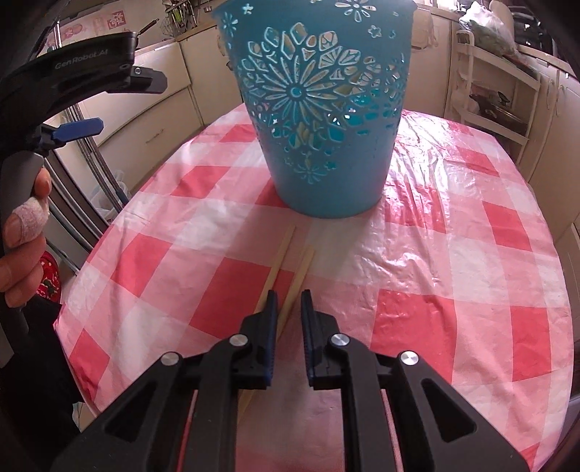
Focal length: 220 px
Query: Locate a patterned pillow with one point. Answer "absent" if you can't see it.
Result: absent
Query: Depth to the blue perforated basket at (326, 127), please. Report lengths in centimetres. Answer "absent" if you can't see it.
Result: 10.5 cm, roughly.
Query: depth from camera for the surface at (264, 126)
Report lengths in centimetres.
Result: I'd say 12.2 cm.
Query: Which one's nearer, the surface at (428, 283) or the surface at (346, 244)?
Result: Looks like the surface at (428, 283).
